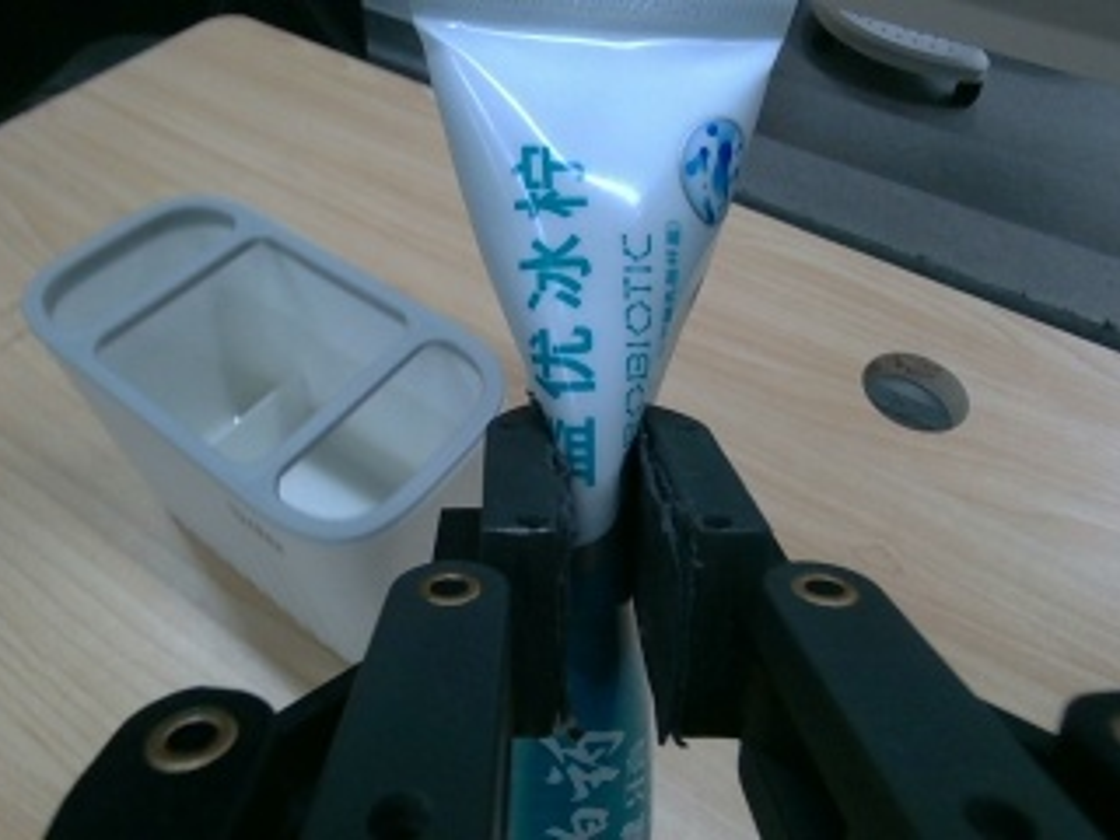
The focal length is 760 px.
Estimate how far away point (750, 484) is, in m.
0.330
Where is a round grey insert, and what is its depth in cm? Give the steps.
Pixel: (911, 386)
Edges: (870, 365), (960, 419)
Span in pixels = √((960 − 870)² + (419 − 365)²) = 105 px
Actual span ≈ 4.7 cm
Depth = focal length × actual span / span in pixels = 760 × 4.7 / 105 = 34.0 cm
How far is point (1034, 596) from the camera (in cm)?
30.2
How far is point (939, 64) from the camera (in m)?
1.561
